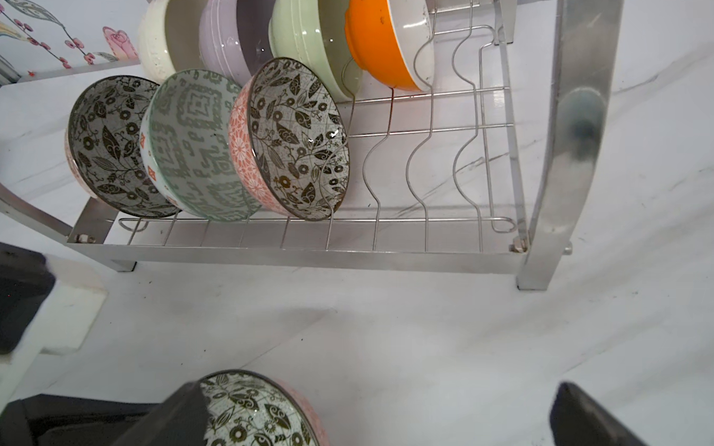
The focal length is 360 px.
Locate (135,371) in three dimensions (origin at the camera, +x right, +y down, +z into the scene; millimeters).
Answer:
(-187, 117, 319)

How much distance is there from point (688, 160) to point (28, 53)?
0.967m

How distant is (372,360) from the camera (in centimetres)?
26.8

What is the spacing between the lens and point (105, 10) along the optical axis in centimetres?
55.6

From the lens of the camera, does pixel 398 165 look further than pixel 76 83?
No

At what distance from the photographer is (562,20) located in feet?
0.396

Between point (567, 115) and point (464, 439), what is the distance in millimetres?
195

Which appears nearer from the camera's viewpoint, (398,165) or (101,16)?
(398,165)

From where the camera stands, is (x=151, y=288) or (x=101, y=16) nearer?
(x=151, y=288)

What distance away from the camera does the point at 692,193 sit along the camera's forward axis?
0.833 feet

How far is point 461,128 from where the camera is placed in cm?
33.1

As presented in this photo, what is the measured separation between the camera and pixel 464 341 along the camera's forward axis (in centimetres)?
25.5

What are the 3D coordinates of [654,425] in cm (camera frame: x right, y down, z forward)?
(17.5, 11.1, 20.6)

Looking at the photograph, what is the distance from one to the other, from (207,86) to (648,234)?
364mm

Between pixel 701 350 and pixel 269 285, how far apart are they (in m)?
0.311

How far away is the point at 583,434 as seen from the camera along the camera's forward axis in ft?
0.268

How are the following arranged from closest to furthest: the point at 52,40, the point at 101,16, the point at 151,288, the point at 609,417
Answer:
the point at 609,417
the point at 151,288
the point at 101,16
the point at 52,40

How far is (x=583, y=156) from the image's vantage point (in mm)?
144

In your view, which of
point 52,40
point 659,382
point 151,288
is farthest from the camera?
point 52,40

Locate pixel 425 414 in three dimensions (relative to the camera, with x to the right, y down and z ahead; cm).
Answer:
(4.7, 11.9, 24.3)

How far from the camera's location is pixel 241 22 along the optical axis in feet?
0.985

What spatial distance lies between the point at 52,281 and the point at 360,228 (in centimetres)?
21.3

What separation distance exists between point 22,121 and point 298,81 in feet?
1.833
